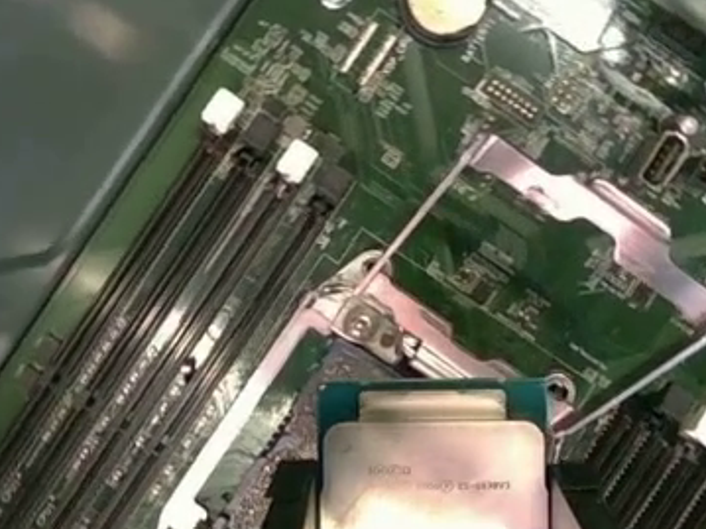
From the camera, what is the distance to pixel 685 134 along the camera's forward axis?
18.2cm

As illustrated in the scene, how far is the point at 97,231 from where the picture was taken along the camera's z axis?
196 mm

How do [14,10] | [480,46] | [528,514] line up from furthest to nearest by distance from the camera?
1. [480,46]
2. [528,514]
3. [14,10]

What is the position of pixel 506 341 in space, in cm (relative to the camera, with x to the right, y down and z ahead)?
(3.9, 1.9, 19.9)

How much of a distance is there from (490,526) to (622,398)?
0.188 feet

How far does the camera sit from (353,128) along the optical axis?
0.638ft

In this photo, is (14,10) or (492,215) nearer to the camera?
(14,10)

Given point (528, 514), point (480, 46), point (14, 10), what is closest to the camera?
point (14, 10)

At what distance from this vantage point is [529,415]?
160 mm

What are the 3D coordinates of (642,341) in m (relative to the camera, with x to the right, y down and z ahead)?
(0.074, 0.019, 0.198)

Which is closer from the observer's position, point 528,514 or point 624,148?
point 528,514

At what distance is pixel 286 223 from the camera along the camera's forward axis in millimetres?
194

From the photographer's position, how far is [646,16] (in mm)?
190

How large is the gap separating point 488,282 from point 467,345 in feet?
0.06

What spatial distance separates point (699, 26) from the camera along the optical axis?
0.663 feet

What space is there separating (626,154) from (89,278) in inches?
5.45

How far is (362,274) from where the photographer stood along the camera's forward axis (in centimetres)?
19.6

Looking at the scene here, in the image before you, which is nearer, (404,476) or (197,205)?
(404,476)

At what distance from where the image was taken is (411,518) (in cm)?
15.6

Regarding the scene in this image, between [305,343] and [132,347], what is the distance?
0.04 meters

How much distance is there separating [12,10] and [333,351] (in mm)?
114

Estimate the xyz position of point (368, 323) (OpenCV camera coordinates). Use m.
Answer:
(0.004, 0.014, 0.191)

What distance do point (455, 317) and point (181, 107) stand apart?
0.284 feet
